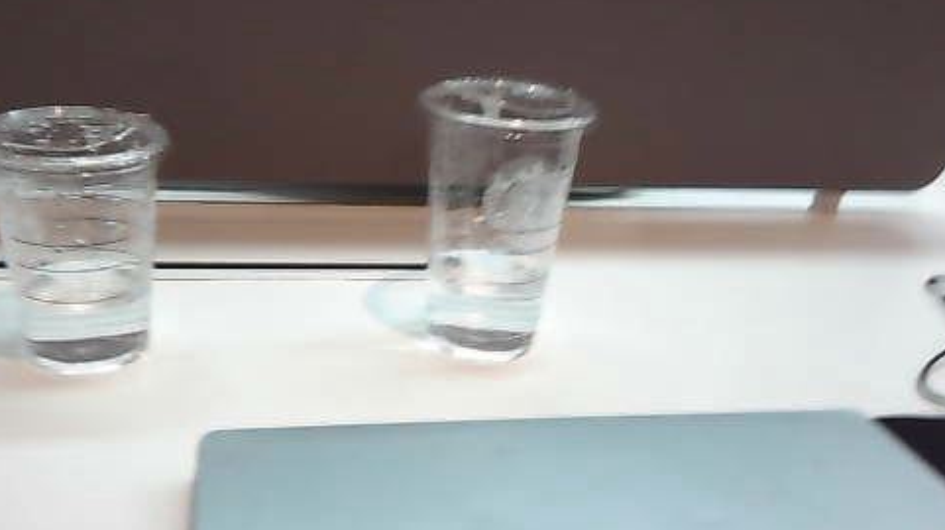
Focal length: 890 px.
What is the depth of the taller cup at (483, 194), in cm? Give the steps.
Real size ≈ 15.9 cm
Edges: (444, 349), (514, 79)
Size in pixels = √((514 - 444)² + (349 - 79)²) = 279 px
Distance = focal length × real size / size in pixels = 890 × 15.9 / 279 = 50.7 cm
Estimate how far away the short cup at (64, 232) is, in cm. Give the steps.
Real size ≈ 14.0 cm
Edges: (61, 371), (67, 107)
Size in pixels = √((67 - 61)² + (371 - 107)²) = 264 px
Distance = focal length × real size / size in pixels = 890 × 14.0 / 264 = 47.2 cm
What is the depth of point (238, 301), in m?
0.567
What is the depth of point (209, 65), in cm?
67.2
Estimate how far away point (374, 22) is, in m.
0.672
